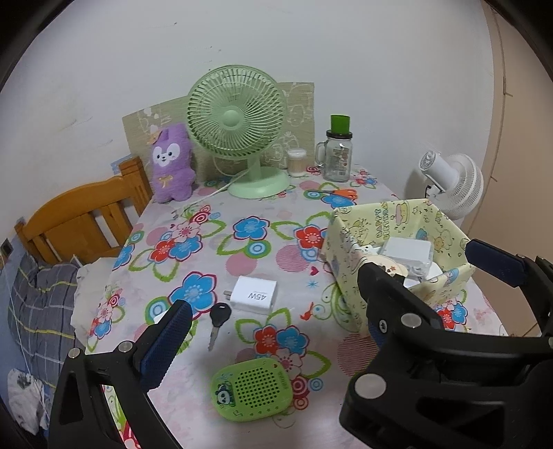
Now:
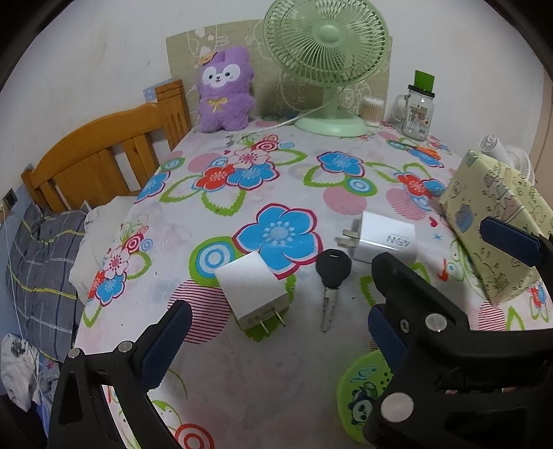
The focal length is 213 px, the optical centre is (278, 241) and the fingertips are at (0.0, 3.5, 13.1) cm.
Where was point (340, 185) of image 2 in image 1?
[241, 251]
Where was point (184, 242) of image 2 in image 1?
[142, 300]
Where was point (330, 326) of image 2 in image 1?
[211, 349]
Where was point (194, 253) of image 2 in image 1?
[147, 307]
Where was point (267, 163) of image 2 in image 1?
[197, 236]
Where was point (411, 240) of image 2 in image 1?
[268, 295]
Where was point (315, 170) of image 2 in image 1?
[227, 239]
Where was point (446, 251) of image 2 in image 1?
[316, 296]
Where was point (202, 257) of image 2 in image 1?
[151, 309]
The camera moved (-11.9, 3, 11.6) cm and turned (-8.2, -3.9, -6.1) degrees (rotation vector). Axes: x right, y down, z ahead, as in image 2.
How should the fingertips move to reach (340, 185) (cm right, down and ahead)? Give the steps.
Same point in image 1: (241, 251)
Lens distortion: small
With the camera's turn undone = (241, 251) rotated by (8.2, 3.9, 6.1) degrees = (256, 217)
Disparity in x = 256 − 340 = -84 px
Pixels from centre = 256 − 278 = -22 px
Depth = (focal length × move right − pixels from centre × move ahead) ÷ disparity = (213 × (-11.9) − (-22) × 11.6) ÷ (-84) = (-2534.7 − (-255.2)) ÷ (-84) = -2279.5 ÷ (-84) = 27.1 cm
Right of the camera ≈ 8.2 cm
Down from the camera ≈ -7.4 cm
Offset = (right, down, depth) − fingertips = (8.2, -7.4, 27.1) − (0.0, 3.5, 13.1) = (8.2, -10.9, 14.0) cm
Is that point where the fingertips would close? no
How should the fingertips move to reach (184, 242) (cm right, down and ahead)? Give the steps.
Same point in image 1: (142, 300)
Lens distortion: too large to triangulate
Depth by eye ≈ 20.6 cm
Right of the camera ≈ -9.8 cm
Down from the camera ≈ 0.1 cm
Offset = (right, down, depth) − fingertips = (-9.8, 0.1, 20.6) − (0.0, 3.5, 13.1) = (-9.8, -3.4, 7.5) cm
Is that point where the fingertips would close? no
